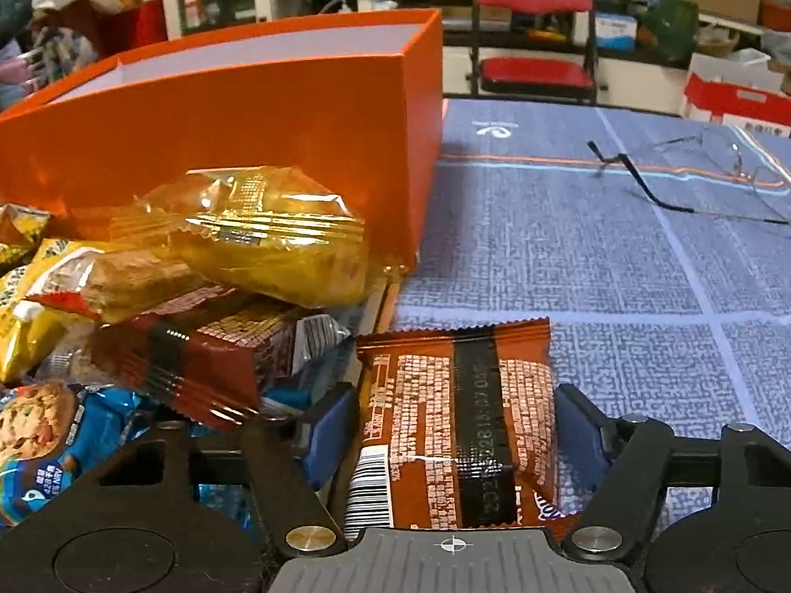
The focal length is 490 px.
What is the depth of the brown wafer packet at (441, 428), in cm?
14.4
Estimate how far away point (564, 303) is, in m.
0.212
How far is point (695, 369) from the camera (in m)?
0.180
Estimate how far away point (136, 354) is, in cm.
12.4
